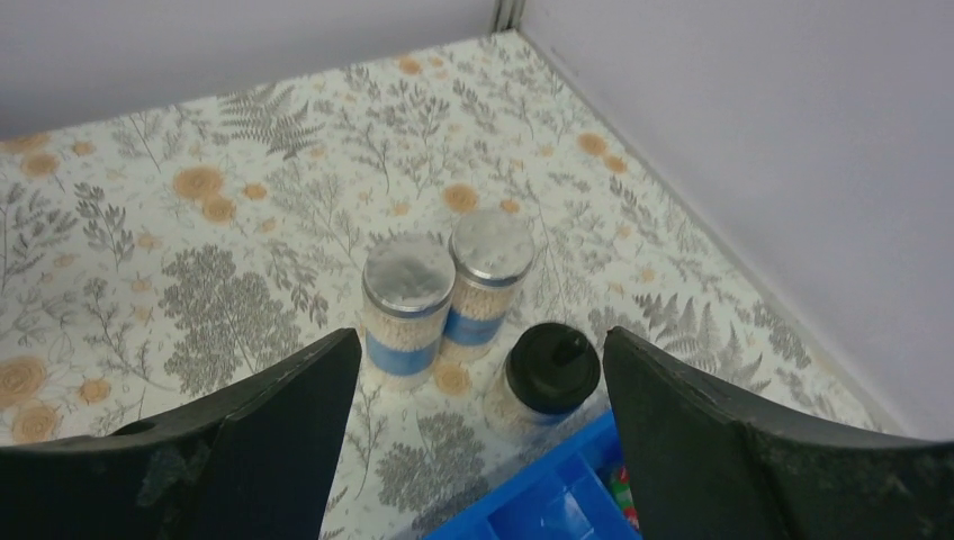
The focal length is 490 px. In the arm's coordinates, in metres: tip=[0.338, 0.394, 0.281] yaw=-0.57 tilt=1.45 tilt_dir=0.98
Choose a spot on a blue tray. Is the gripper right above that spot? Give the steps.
Blue tray: at (551, 503)
Spot straight below the gripper: (420, 487)
Offset right in the picture ~ 0.103 m
Offset up in the picture ~ -0.010 m
Picture right, in the arm's axes = (cos(yaw), sin(yaw)) = (cos(-0.57), sin(-0.57)) = (0.842, -0.540)
Picture up, in the arm's axes = (-sin(yaw), cos(yaw)) = (0.540, 0.842)
Move = offset right * picture right + offset up * picture up = 0.103 * (0.842, -0.540) + (-0.010) * (0.540, 0.842) = (0.081, -0.064) m
Target = tip + move = (0.338, 0.394) + (0.081, -0.064) = (0.419, 0.330) m
Distance to move = sqrt(0.081**2 + (-0.064)**2) = 0.103 m
Lined up (within 0.02 m)? 0.103 >= 0.02, so no
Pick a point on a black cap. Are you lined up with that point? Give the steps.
Black cap: at (551, 359)
Spot straight below the gripper: (420, 487)
Offset right in the picture ~ 0.076 m
Offset up in the picture ~ 0.064 m
Picture right, in the arm's axes = (cos(yaw), sin(yaw)) = (cos(-0.57), sin(-0.57)) = (0.842, -0.540)
Picture up, in the arm's axes = (-sin(yaw), cos(yaw)) = (0.540, 0.842)
Move = offset right * picture right + offset up * picture up = 0.076 * (0.842, -0.540) + 0.064 * (0.540, 0.842) = (0.099, 0.013) m
Target = tip + move = (0.338, 0.394) + (0.099, 0.013) = (0.437, 0.407) m
Distance to move = sqrt(0.099**2 + 0.013**2) = 0.100 m
Lined up (within 0.02 m)? 0.100 >= 0.02, so no
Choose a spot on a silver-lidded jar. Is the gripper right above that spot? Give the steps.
Silver-lidded jar: at (408, 264)
Spot straight below the gripper: (420, 487)
Offset right in the picture ~ -0.024 m
Offset up in the picture ~ 0.103 m
Picture right, in the arm's axes = (cos(yaw), sin(yaw)) = (cos(-0.57), sin(-0.57)) = (0.842, -0.540)
Picture up, in the arm's axes = (-sin(yaw), cos(yaw)) = (0.540, 0.842)
Move = offset right * picture right + offset up * picture up = -0.024 * (0.842, -0.540) + 0.103 * (0.540, 0.842) = (0.035, 0.100) m
Target = tip + move = (0.338, 0.394) + (0.035, 0.100) = (0.373, 0.494) m
Distance to move = sqrt(0.035**2 + 0.100**2) = 0.106 m
Lined up (within 0.02 m)? 0.106 >= 0.02, so no
